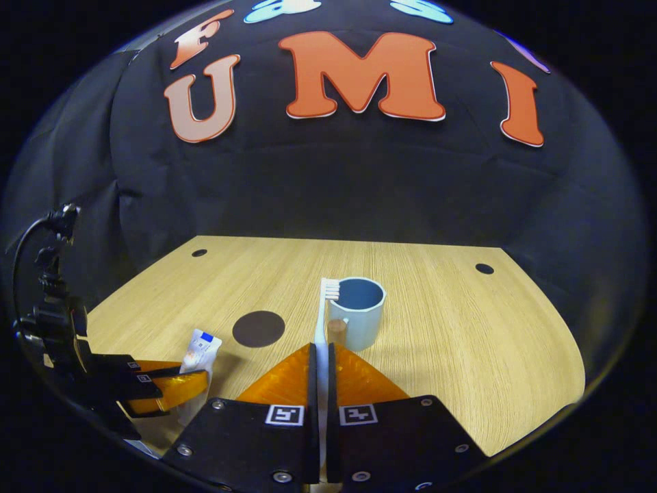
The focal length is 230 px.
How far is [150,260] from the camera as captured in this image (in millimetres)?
587

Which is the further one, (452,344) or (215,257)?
(215,257)

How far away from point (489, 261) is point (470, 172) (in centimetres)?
28.2

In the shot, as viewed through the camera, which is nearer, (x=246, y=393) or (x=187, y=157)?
(x=246, y=393)

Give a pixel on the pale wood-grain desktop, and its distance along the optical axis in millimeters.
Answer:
(460, 356), 255 millimeters

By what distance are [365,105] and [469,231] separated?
457 millimetres

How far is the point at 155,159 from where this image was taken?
0.47 m

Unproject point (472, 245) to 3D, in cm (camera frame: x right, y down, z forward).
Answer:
(43.6, -0.7, 55.9)

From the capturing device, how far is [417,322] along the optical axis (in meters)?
0.34

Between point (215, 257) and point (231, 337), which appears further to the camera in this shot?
point (215, 257)

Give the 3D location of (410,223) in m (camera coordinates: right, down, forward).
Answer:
(0.221, -0.070, 0.556)

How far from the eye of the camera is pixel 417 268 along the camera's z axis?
19.42 inches

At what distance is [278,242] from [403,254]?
364mm

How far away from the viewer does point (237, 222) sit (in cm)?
65.3

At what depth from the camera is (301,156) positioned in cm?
47.8

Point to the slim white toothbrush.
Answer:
(321, 336)

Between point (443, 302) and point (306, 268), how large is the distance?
1.051 ft

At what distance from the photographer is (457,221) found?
0.52m

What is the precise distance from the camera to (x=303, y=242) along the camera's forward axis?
646 mm
